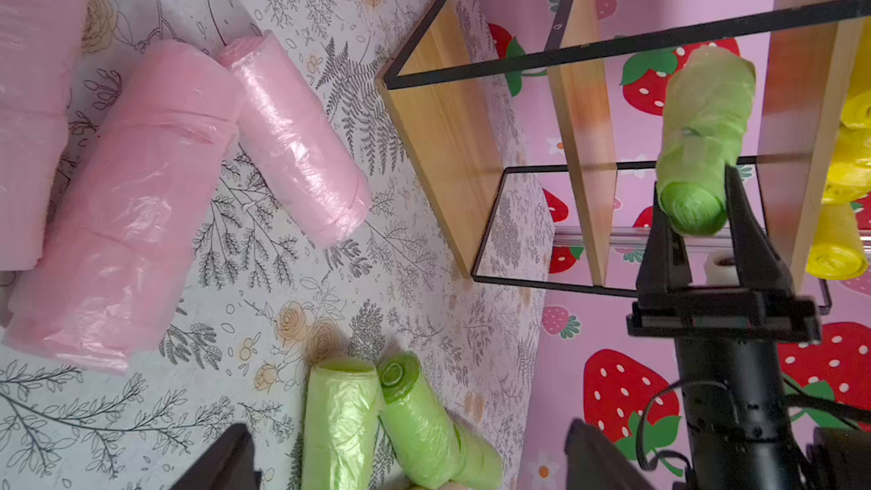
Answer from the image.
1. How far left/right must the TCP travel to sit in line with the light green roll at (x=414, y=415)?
Left: 0.3 centimetres.
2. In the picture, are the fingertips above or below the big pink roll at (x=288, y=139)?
Below.
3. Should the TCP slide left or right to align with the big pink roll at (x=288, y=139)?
Left.
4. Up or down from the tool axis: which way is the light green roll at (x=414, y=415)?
Down.
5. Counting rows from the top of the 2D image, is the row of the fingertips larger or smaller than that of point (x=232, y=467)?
Smaller.
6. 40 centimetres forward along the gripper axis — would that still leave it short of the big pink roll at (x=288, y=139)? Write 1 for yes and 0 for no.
0
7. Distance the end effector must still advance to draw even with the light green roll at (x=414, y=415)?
About 19.6 centimetres.
